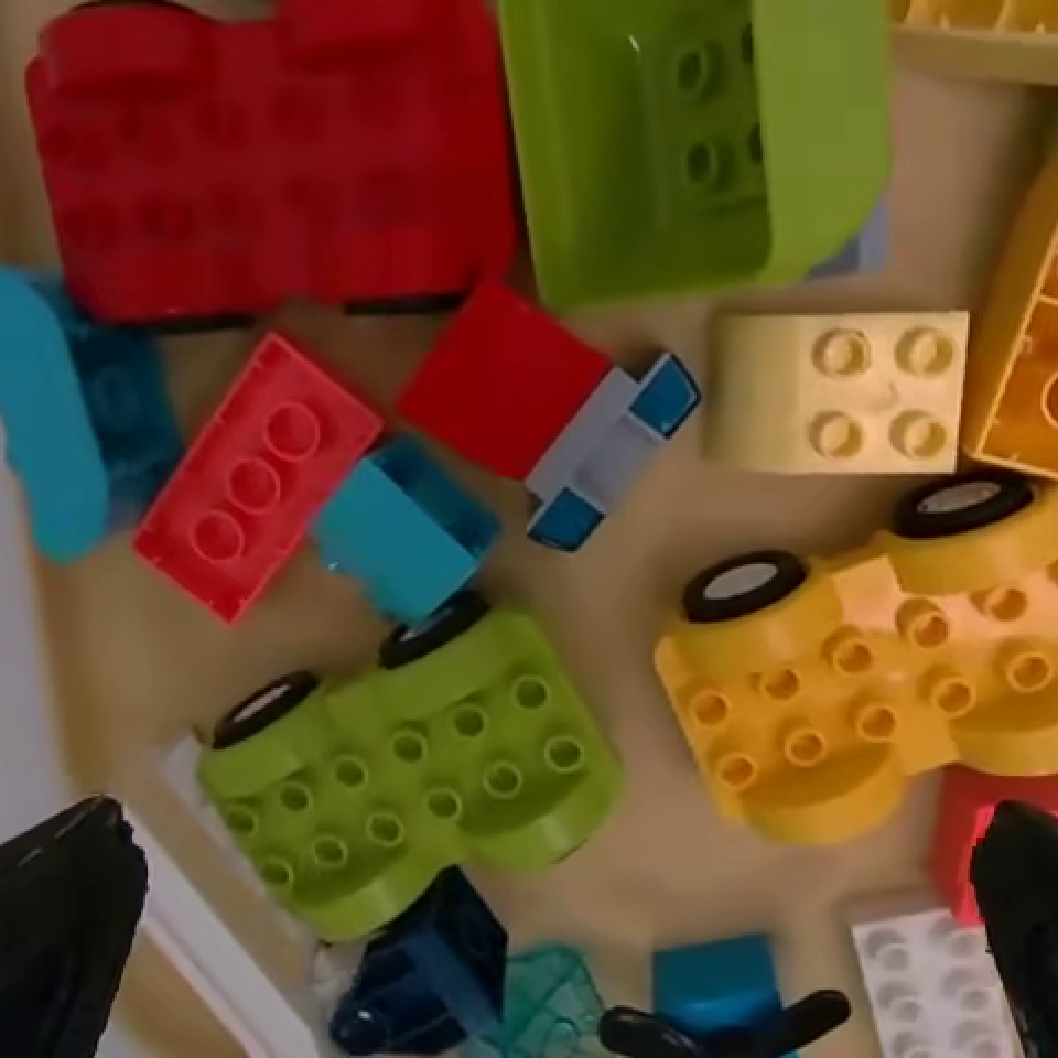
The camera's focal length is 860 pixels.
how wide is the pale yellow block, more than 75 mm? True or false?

False

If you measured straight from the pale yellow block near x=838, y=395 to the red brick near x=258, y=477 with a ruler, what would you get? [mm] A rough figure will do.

128 mm

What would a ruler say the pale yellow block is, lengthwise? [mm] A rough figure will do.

50 mm

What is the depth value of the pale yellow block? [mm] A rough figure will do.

171 mm

